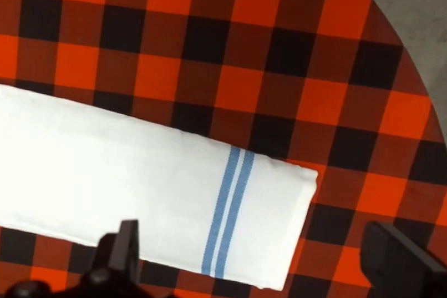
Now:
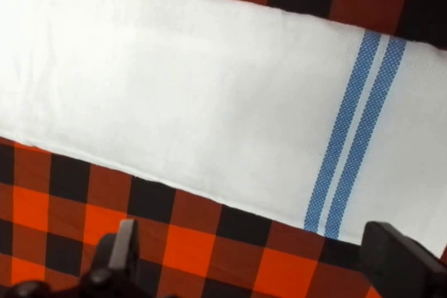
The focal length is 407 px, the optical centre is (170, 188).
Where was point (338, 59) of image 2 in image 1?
[216, 163]
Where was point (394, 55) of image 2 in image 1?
[248, 162]
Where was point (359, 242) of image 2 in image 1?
[236, 279]
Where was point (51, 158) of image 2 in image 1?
[1, 231]
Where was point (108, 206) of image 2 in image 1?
[51, 267]
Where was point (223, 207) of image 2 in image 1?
[145, 262]
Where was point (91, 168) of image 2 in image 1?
[37, 238]
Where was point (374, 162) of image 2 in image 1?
[241, 226]
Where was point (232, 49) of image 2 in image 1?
[148, 154]
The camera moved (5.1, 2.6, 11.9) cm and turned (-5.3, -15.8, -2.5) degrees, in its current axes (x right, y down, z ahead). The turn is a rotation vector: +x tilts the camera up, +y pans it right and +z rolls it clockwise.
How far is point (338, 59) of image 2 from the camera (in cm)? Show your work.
Match in image 1: (216, 163)
Lens distortion: small
With the camera's turn undone = (216, 163) rotated by (5.3, 15.8, 2.5) degrees = (340, 126)
Disparity in y = 126 - 59 = 67 px
Pixels from centre = 126 - 188 = -62 px
Depth = (focal length · move down - pixels from centre · move ahead) / disparity = (407 · 2.6 - (-62) · 11.9) / 67 = (1058.2 - (-737.8)) / 67 = 1796 / 67 = 26.8 cm
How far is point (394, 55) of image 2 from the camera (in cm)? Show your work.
Match in image 1: (248, 162)
Lens distortion: small
With the camera's turn undone = (248, 162) rotated by (5.3, 15.8, 2.5) degrees = (378, 126)
Disparity in y = 126 - 55 = 71 px
Pixels from centre = 126 - 188 = -62 px
Depth = (focal length · move down - pixels from centre · move ahead) / disparity = (407 · 2.6 - (-62) · 11.9) / 71 = (1058.2 - (-737.8)) / 71 = 1796 / 71 = 25.3 cm
